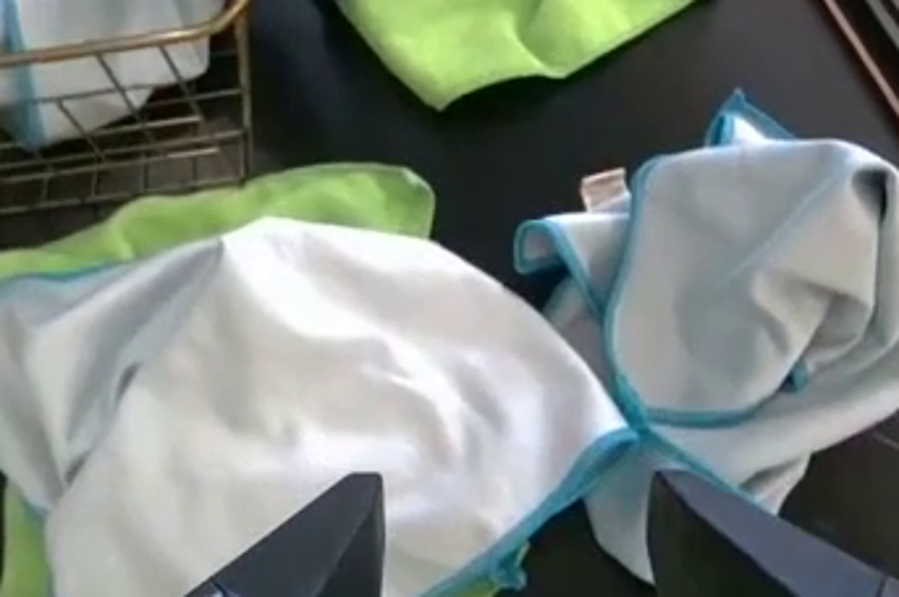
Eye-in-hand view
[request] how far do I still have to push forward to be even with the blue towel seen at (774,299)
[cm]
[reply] 21.9 cm.
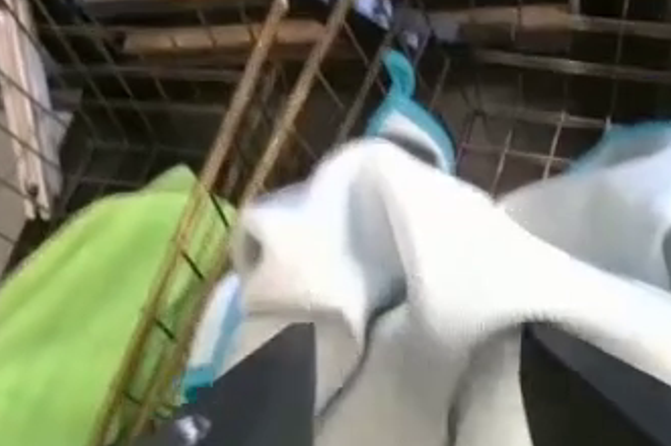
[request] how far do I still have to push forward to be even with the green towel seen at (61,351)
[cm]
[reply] 18.2 cm.
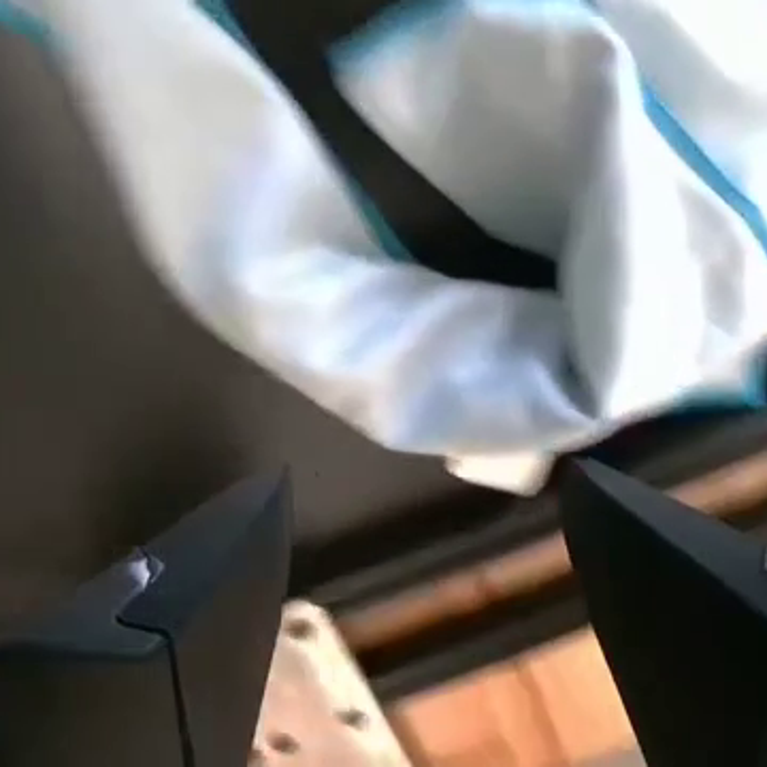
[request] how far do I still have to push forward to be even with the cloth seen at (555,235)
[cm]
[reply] 11.3 cm.
